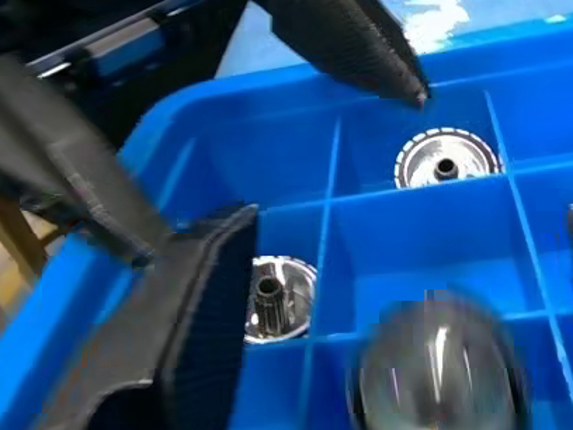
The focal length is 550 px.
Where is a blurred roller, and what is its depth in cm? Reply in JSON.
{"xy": [441, 394], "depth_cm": 10.5}
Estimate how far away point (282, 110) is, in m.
0.20
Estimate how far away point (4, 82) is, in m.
0.10
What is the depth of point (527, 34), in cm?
18.8
